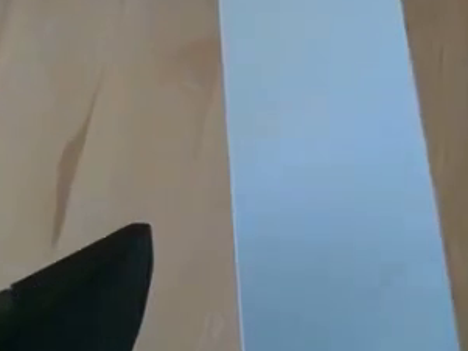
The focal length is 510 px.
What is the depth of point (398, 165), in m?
0.118
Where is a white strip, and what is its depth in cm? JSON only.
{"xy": [316, 325], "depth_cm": 10.6}
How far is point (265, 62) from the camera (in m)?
0.129
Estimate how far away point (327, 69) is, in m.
0.126
